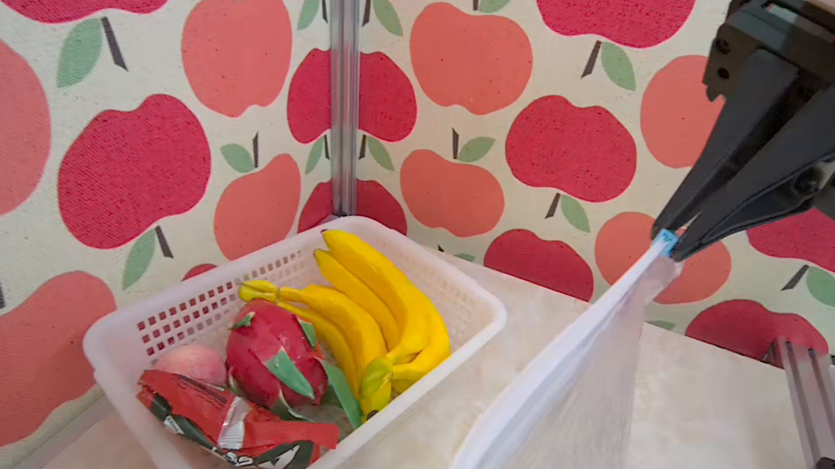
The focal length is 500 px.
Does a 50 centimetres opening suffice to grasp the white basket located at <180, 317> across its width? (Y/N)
Y.
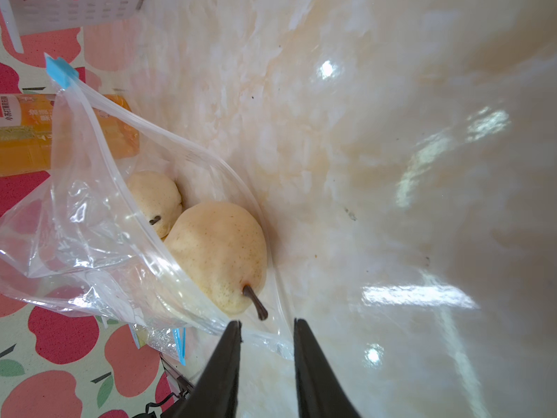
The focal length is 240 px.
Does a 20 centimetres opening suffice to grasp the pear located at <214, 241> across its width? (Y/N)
Y.
